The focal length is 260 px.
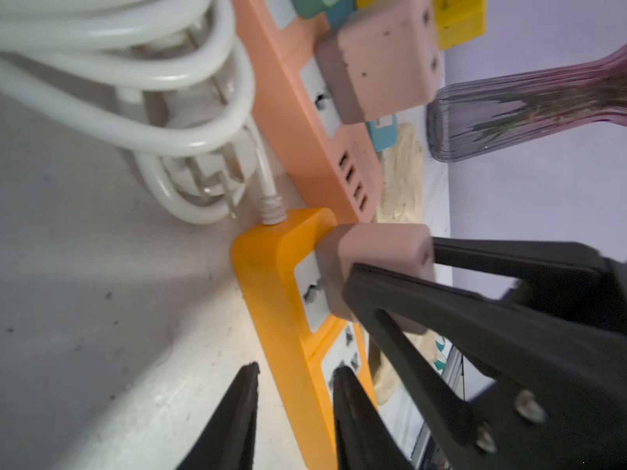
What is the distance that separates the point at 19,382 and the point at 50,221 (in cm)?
4.3

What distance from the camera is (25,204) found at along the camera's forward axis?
0.07 meters

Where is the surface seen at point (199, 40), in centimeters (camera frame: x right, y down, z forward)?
(-3.4, -5.4, 7.6)

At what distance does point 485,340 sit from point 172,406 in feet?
0.38

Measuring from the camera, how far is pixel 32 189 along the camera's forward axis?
2.78 inches

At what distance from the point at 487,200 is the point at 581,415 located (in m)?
0.55

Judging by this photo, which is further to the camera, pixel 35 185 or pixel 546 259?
pixel 546 259

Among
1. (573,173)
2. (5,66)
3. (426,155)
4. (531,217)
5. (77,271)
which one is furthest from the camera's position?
(531,217)

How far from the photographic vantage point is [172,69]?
0.225ft

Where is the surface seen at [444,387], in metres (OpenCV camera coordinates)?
(0.049, 0.054, 0.103)

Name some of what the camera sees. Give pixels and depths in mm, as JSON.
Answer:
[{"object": "orange power strip", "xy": [265, 257], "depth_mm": 112}]

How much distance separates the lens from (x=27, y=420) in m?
0.07

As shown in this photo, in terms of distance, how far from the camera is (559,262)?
0.10 meters

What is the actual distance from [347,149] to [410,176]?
167 millimetres

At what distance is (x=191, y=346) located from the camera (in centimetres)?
11.0

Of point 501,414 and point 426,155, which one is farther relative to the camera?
point 426,155

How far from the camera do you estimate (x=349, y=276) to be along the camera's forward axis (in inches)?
4.40

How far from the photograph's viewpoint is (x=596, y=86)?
30.6 cm
